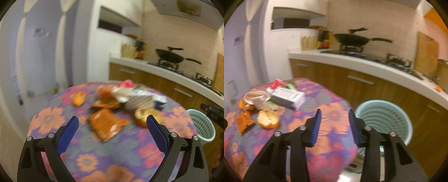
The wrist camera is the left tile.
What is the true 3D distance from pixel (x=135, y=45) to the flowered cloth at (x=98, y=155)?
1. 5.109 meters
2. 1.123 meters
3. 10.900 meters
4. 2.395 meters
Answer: 2
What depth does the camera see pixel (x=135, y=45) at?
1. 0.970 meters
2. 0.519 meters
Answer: 1
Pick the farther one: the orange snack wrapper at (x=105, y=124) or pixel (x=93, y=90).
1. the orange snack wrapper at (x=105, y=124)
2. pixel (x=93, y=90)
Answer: 2
